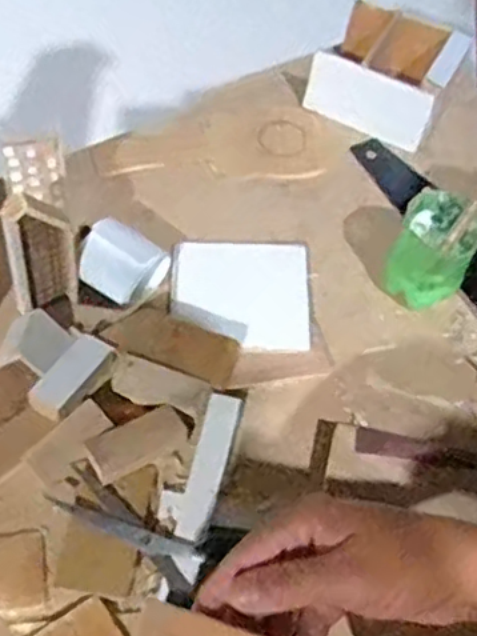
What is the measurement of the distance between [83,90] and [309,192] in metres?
0.47

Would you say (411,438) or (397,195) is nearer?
(411,438)

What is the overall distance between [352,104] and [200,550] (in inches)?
16.28

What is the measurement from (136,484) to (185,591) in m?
0.08

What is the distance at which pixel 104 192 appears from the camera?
2.129 feet

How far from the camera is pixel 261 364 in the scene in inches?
22.11

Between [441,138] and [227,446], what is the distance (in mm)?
349

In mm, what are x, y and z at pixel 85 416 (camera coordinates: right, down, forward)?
(-103, 66, 508)

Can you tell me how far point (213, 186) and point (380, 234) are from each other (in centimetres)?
14.3

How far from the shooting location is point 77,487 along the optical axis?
492 mm

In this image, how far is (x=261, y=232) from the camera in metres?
0.64

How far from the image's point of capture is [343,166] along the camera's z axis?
69.0 cm

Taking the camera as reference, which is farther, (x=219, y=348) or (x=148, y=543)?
(x=219, y=348)

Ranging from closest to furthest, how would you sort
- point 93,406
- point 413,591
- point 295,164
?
point 413,591, point 93,406, point 295,164

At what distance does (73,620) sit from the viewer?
17.65 inches

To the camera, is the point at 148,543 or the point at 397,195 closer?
the point at 148,543

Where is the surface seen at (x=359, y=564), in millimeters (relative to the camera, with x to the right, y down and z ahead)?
(53, 108, 327)

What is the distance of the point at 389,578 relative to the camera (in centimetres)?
32.3

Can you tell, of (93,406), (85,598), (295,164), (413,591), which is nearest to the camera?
(413,591)

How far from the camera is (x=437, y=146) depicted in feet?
2.28

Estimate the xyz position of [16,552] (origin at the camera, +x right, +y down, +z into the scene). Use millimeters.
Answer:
(-144, 151, 475)

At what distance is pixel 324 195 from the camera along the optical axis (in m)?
0.67

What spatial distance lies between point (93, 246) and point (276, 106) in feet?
0.80
